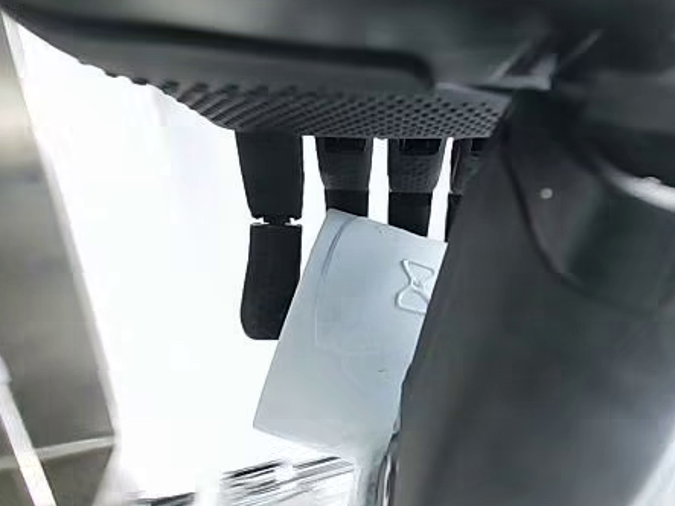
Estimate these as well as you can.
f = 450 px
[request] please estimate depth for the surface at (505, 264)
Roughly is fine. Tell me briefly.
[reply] I'd say 2 in.
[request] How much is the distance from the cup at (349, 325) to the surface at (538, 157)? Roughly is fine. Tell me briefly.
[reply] Estimated: 3 in.
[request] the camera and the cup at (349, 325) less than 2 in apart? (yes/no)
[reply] no
